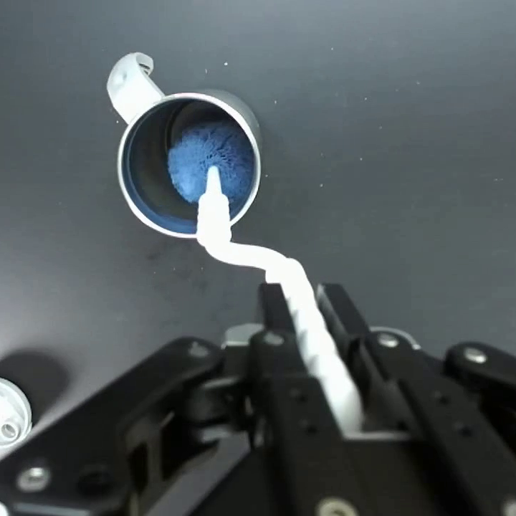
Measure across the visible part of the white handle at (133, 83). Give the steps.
Real size: about 4.9 cm
Edge pixels: (111, 100), (151, 71)
Size in pixels = sqrt((151 - 111)^2 + (100 - 71)^2) = 49 px
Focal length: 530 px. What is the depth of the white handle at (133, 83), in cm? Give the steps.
Depth = focal length * real size / size in pixels = 530 * 4.9 / 49 = 53.0 cm
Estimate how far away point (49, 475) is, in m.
0.083
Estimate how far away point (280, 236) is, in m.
0.556
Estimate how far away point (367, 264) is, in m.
0.559
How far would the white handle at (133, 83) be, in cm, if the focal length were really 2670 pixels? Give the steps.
Depth = focal length * real size / size in pixels = 2670 * 4.9 / 49 = 267.0 cm
